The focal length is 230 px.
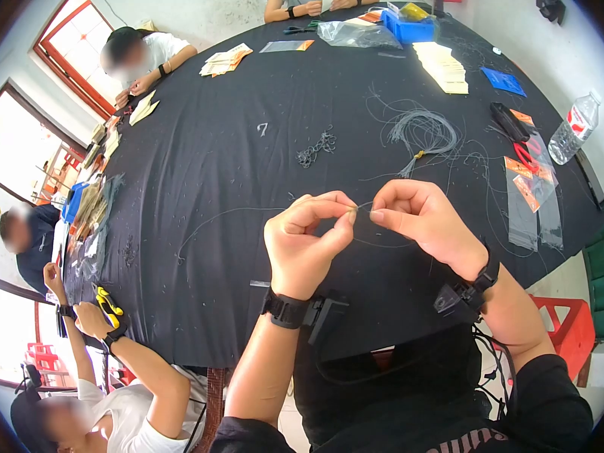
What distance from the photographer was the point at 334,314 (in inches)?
9.94

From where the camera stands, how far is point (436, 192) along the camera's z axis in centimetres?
21.7

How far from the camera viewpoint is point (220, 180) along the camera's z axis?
428 millimetres

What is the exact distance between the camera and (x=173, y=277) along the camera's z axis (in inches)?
14.87

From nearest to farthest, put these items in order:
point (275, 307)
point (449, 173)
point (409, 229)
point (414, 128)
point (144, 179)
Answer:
1. point (409, 229)
2. point (275, 307)
3. point (449, 173)
4. point (414, 128)
5. point (144, 179)

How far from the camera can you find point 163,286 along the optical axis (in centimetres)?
37.9

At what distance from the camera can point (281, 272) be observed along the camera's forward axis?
0.233 m

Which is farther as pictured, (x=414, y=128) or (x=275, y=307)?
(x=414, y=128)

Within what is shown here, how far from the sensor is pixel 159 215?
1.451 ft

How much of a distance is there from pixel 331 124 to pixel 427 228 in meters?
0.288

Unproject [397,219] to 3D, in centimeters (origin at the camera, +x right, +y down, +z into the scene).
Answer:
(9.4, -0.7, 21.4)

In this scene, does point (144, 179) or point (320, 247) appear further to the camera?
point (144, 179)

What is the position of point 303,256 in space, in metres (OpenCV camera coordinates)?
(0.001, 0.029, 0.220)

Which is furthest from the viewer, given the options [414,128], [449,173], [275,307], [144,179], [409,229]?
[144,179]

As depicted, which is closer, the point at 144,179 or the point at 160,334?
the point at 160,334

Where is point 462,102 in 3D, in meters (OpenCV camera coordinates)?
(0.349, -0.273, 0.359)

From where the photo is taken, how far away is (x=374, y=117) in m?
0.388

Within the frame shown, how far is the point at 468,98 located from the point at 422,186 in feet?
1.209

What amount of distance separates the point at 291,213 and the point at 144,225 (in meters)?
0.421

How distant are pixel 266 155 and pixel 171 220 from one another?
240 millimetres

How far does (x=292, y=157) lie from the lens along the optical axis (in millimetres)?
402

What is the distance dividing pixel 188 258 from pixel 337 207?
29.9 cm

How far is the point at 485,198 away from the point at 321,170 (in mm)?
288
